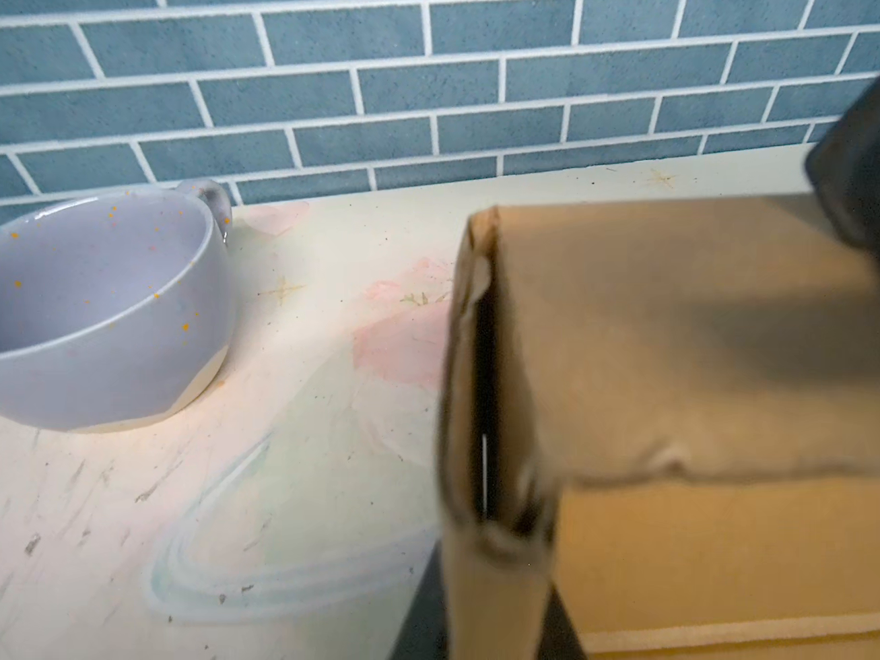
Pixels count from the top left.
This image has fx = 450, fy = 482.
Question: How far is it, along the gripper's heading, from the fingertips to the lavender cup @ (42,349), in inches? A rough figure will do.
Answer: around 3 inches

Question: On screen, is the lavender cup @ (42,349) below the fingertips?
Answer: no

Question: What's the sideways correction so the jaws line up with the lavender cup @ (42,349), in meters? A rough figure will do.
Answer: left by 0.17 meters

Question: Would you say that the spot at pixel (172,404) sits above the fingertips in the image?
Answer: yes

